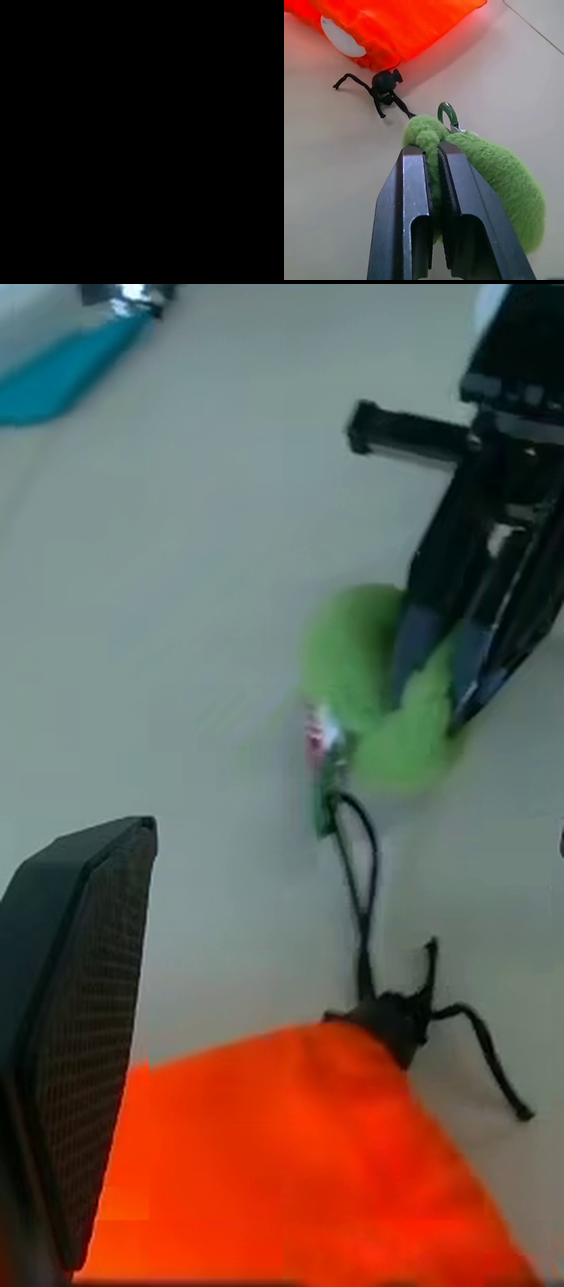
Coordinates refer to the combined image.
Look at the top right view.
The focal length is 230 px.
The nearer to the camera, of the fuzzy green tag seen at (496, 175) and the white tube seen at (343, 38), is the fuzzy green tag.
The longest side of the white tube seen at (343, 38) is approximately 4 cm.
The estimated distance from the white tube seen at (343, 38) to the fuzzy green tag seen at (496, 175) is 14 cm.
